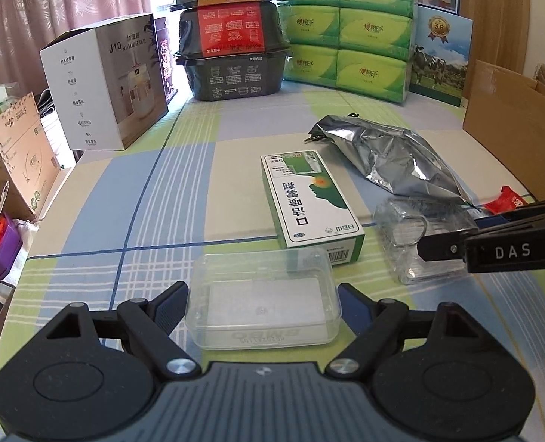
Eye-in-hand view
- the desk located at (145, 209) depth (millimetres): 254
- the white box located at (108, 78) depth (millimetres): 274
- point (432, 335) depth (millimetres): 68
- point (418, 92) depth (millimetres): 502
